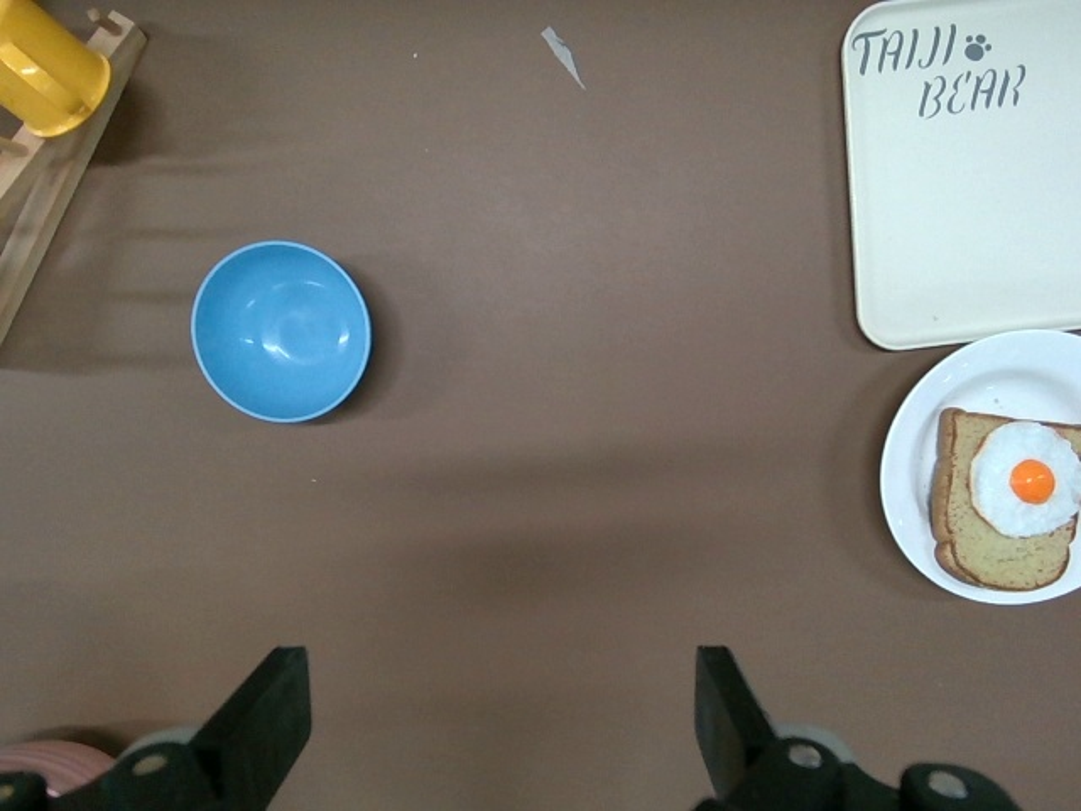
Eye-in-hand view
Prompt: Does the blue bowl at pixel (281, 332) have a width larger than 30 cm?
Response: Nope.

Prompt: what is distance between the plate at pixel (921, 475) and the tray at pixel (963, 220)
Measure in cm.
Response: 20.7 cm.

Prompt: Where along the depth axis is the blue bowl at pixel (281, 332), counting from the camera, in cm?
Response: 52.3 cm.

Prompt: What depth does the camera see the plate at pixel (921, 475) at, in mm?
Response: 536 mm.

